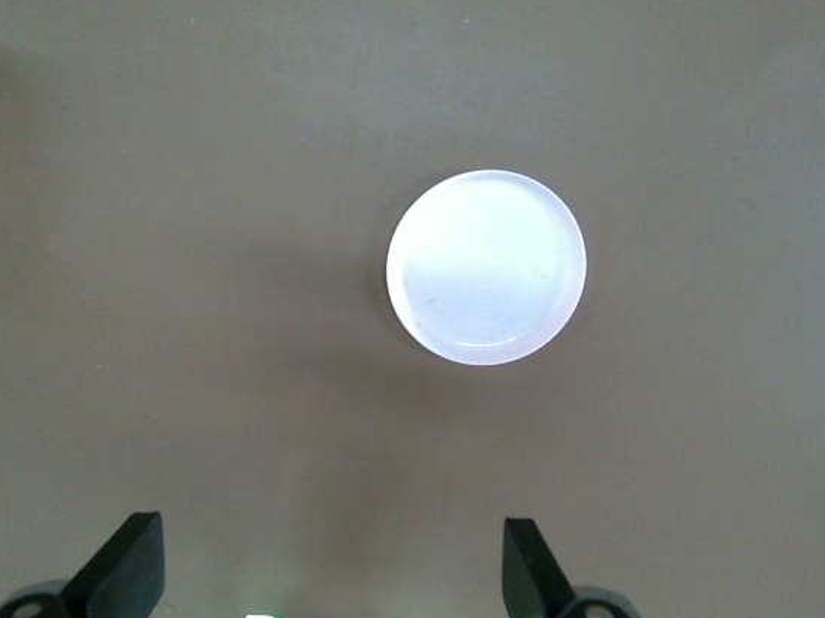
Prompt: How far forward along the tool axis does the white plate at <487, 250> sit relative to the gripper's fingertips? Tell me briefly.
Response: Roughly 0.400 m.

Prompt: is the gripper right of the white plate at <487, 250>
Answer yes or no.
Response: no

